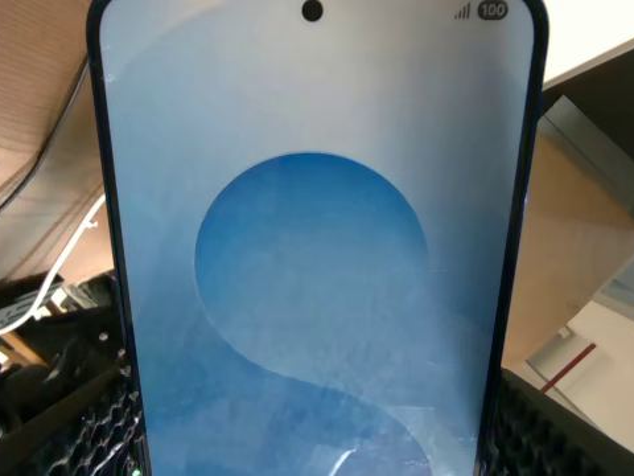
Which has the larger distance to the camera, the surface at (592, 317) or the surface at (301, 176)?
the surface at (592, 317)
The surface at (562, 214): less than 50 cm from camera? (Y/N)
N
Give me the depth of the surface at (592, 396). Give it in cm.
approx. 246.1 cm
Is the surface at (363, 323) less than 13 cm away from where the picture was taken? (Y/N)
Y
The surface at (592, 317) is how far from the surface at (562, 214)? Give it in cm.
approx. 236.1 cm
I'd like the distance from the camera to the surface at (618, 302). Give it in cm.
approx. 255.5 cm
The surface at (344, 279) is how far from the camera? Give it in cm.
approx. 8.6 cm
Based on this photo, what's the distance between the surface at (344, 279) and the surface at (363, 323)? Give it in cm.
approx. 1.0 cm
